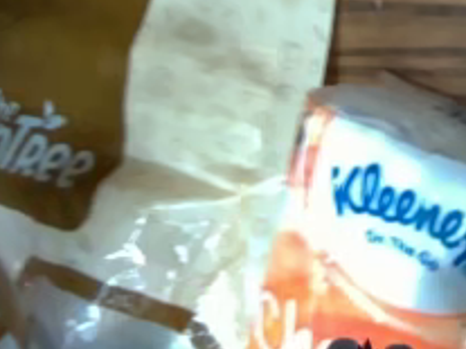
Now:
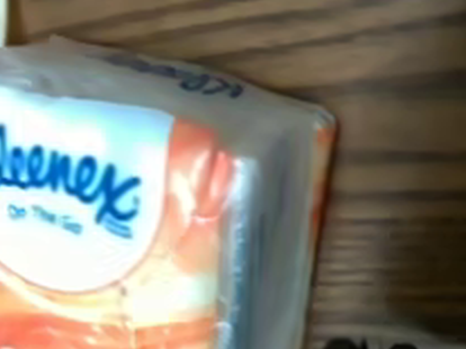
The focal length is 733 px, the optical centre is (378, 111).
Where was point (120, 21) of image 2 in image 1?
[435, 53]
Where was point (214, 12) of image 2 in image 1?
out of view
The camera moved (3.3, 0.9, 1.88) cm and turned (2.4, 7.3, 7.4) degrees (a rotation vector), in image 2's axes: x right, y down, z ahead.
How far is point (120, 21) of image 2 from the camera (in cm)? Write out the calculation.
In image 1: (435, 53)
Lens distortion: small
With the camera's turn undone = (435, 53) rotated by (-2.4, -7.3, -7.4) degrees = (336, 83)
Disparity in x = 336 − 120 = 216 px
Pixels from centre = 336 − 378 = -42 px
Depth = (focal length × move right − pixels from centre × move ahead) ÷ disparity = (733 × 3.3 − (-42) × 1.88) ÷ 216 = (2418.9 − (-78.96)) ÷ 216 = 2497.86 ÷ 216 = 11.6 cm
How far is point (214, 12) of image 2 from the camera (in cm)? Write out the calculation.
In image 1: out of view, so can't triangulate
Estimated depth ≈ 10.8 cm
